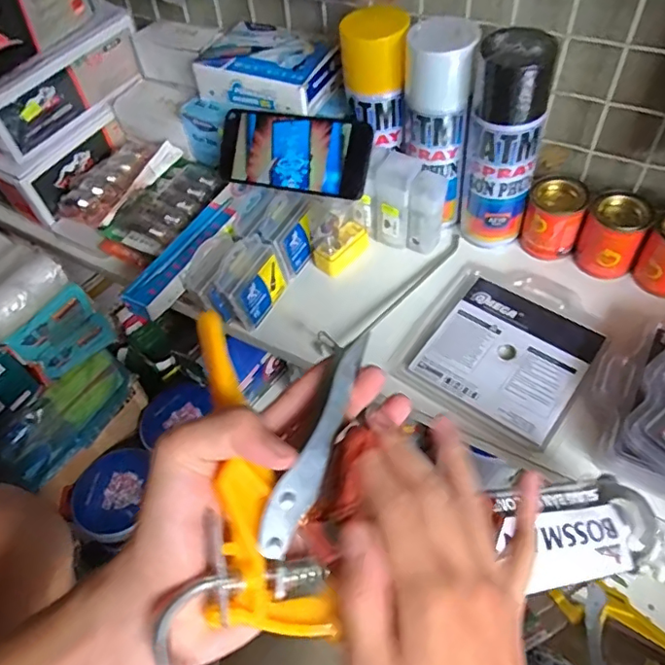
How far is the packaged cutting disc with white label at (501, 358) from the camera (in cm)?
51.0
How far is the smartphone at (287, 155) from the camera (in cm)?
55.2
